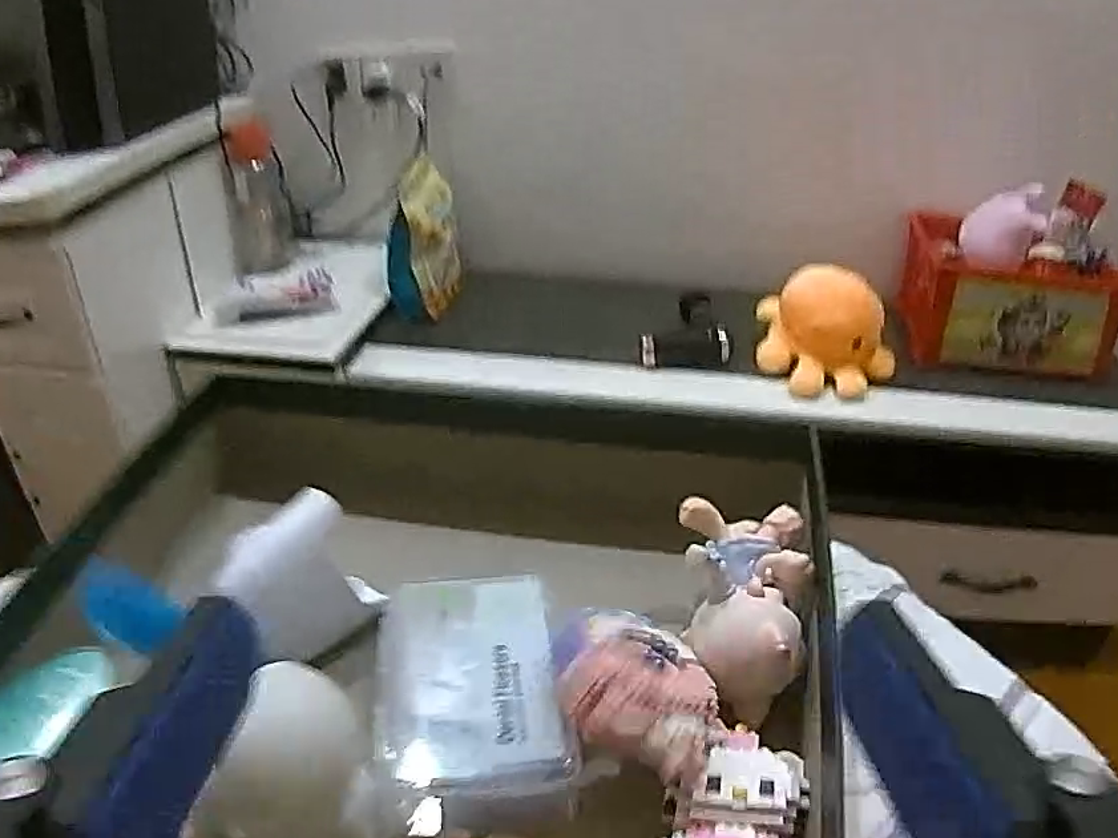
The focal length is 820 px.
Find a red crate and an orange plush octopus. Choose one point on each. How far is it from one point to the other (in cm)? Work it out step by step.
Red crate: at (1009, 299), depth ≈ 97.7 cm
Orange plush octopus: at (826, 329), depth ≈ 98.3 cm
Difference in the image plane ≈ 28.2 cm
Depth difference = 98.3 - 97.7 = 0.6 cm
Total distance = √(difference in the image plane² + depth difference²) = √(28.2² + 0.6²) = 28.2 cm
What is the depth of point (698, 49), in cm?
112.0
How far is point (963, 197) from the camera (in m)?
1.126
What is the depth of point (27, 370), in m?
1.021
